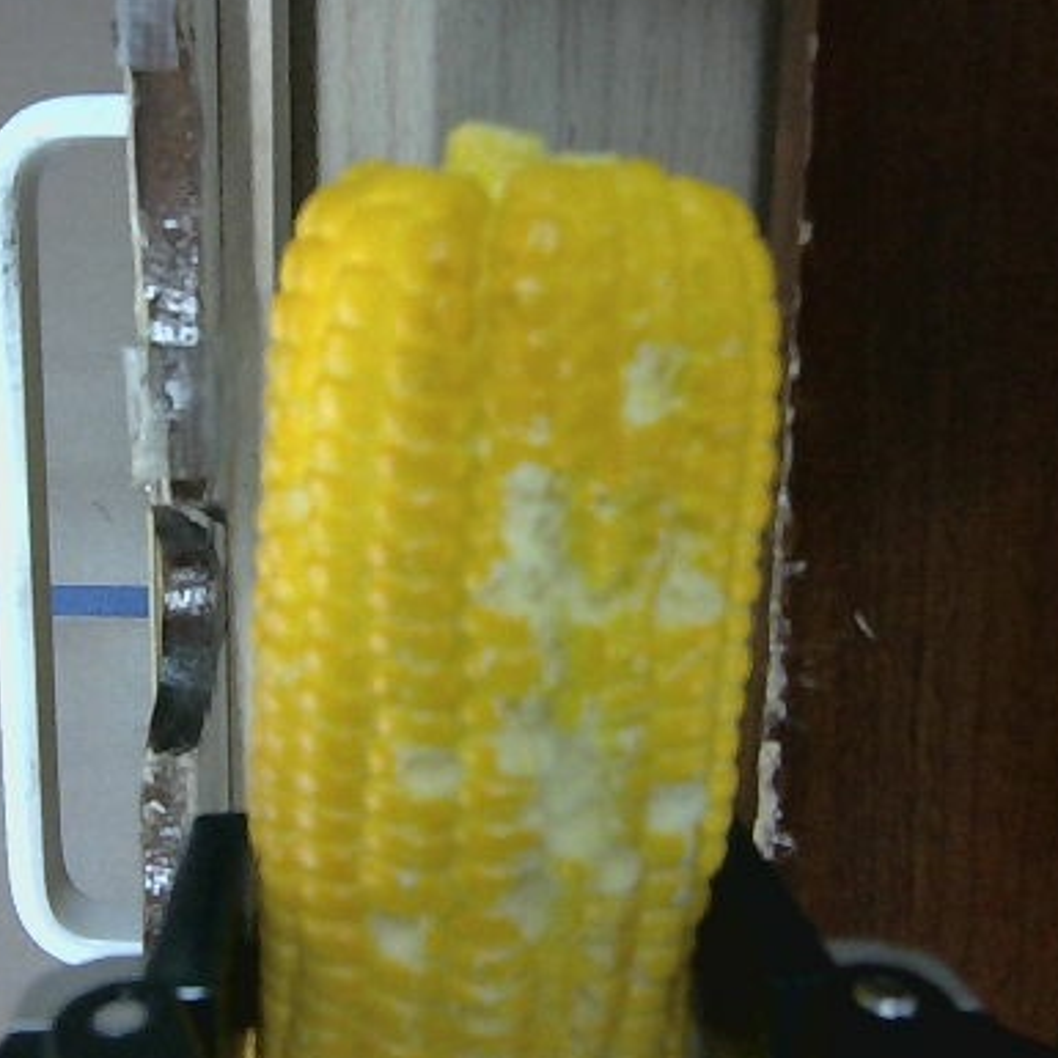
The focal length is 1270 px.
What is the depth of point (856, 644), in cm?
18.0
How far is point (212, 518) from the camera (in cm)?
20.1
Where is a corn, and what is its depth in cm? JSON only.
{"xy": [526, 355], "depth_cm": 12.0}
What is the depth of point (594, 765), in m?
0.128
